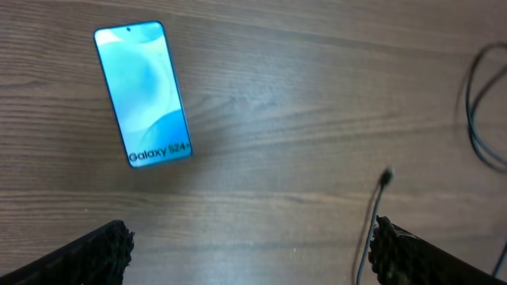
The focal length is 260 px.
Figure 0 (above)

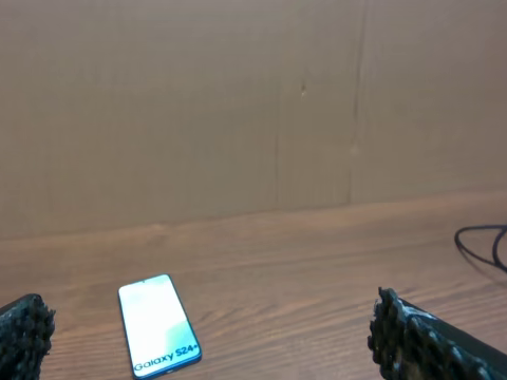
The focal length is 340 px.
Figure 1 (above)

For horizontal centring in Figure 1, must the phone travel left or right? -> Right
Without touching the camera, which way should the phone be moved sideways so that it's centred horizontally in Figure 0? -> Right
